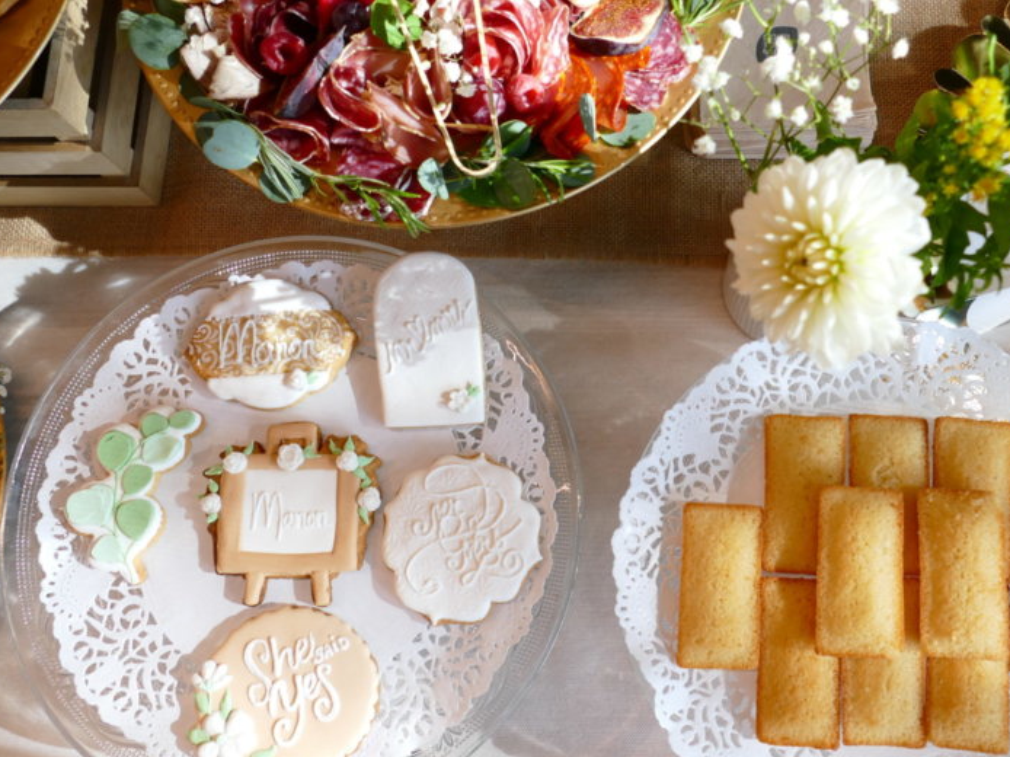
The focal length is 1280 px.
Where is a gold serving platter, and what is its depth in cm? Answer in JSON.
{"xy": [462, 207], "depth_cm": 62.6}
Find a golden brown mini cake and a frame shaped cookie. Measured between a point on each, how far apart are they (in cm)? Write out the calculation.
Golden brown mini cake: pixel (793, 671), depth ≈ 64.2 cm
Frame shaped cookie: pixel (291, 508), depth ≈ 66.5 cm
Difference across the image ≈ 26.9 cm
Depth difference = 66.5 - 64.2 = 2.3 cm
Total distance = √(difference across the image² + depth difference²) = √(26.9² + 2.3²) = 27.0 cm
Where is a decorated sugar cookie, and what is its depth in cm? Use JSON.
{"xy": [284, 698], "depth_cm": 65.0}
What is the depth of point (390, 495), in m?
0.68
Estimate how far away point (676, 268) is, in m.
0.74
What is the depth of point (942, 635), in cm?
63.0
